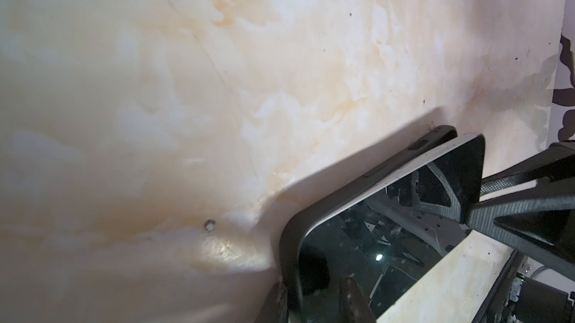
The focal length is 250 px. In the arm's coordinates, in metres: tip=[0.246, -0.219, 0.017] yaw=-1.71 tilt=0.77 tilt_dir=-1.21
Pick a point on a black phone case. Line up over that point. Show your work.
Black phone case: at (291, 237)
Where the gripper would land: (310, 298)
Gap right in the image: about -0.006 m
Gap up in the image: about 0.024 m
Image right, in the arm's axes = (cos(yaw), sin(yaw)) = (cos(-1.71), sin(-1.71)) = (-0.139, -0.990)
Image up, in the arm's axes = (-sin(yaw), cos(yaw)) = (0.990, -0.139)
Move = gap right * image right + gap up * image up = -0.006 * (-0.139, -0.990) + 0.024 * (0.990, -0.139) = (0.025, 0.003) m
New position = tip + move = (0.246, -0.219) + (0.025, 0.003) = (0.271, -0.216) m
Length of the move = sqrt(0.025^2 + 0.003^2) = 0.025 m
Lined up before moving (within 0.02 m)? 0.025 >= 0.02, so no
